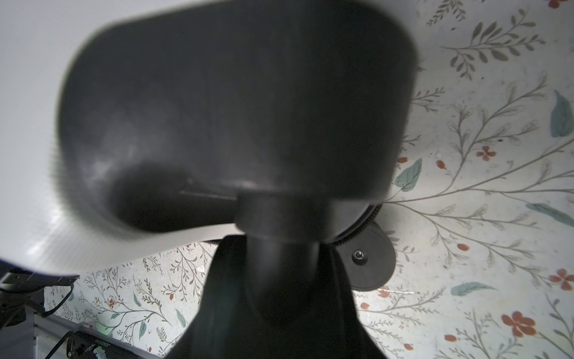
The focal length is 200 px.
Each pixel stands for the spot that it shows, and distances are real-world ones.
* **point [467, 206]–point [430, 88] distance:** 0.107 meters
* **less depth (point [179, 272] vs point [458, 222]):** point [458, 222]
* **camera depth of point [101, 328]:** 0.397 meters
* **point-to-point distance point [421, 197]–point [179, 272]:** 0.340 meters
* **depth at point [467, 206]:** 0.178 meters
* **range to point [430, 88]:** 0.192 meters
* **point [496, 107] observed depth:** 0.172 meters
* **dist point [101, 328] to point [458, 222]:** 0.605 meters
